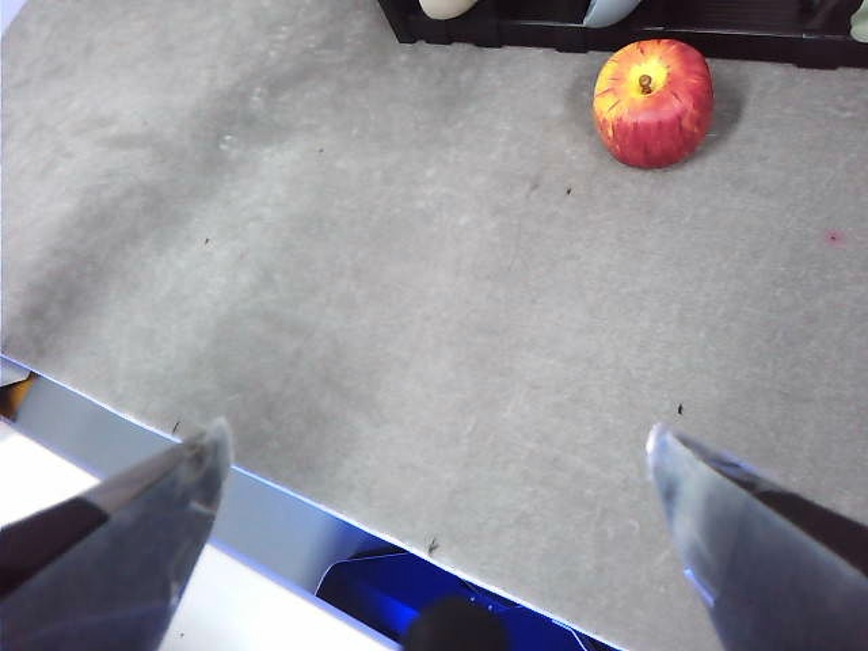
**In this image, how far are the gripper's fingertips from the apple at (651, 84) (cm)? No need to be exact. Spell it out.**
Thirty centimetres

